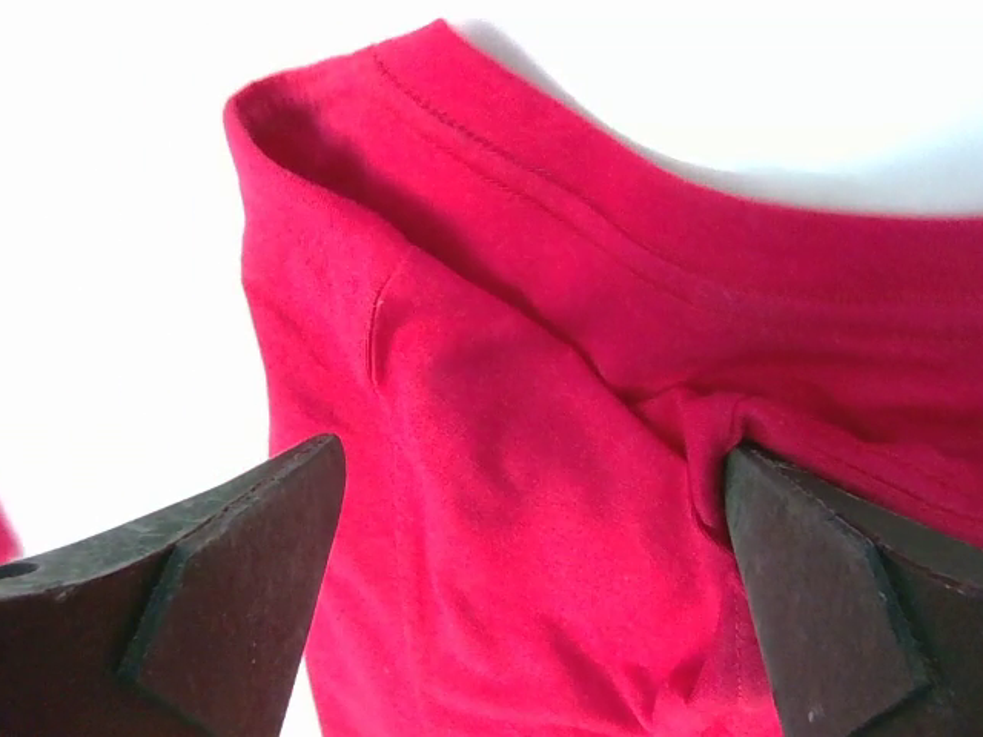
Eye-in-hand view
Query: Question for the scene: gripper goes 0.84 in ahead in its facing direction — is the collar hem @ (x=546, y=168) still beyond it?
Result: Yes
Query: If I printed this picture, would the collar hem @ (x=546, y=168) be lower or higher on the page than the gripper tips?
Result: Higher
